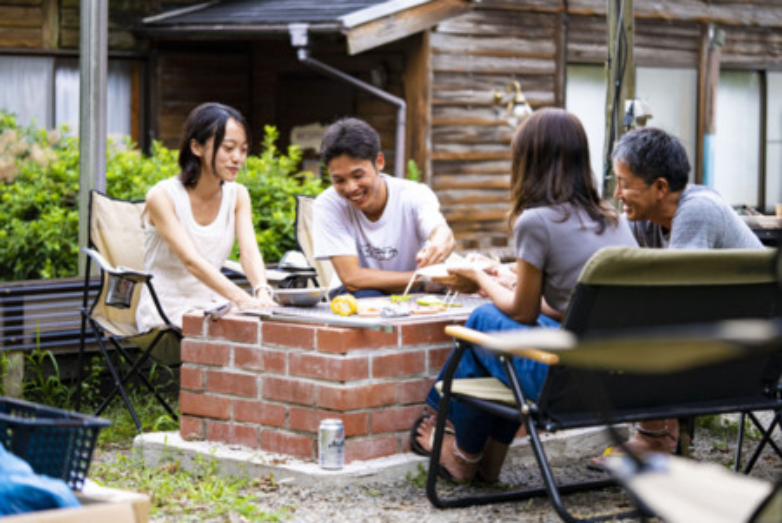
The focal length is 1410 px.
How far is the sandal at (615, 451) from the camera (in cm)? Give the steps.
Edges: (588, 462), (678, 439)
Actual span ≈ 30.8 cm
Apparent span = √((678 − 588)² + (462 − 439)²) = 93 px
Depth = focal length × actual span / apparent span = 1410 × 30.8 / 93 = 467.0 cm
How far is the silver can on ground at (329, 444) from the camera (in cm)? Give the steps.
Edges: (331, 418), (331, 470)
Actual span ≈ 15.6 cm
Apparent span = 470 − 418 = 52 px
Depth = focal length × actual span / apparent span = 1410 × 15.6 / 52 = 423.0 cm
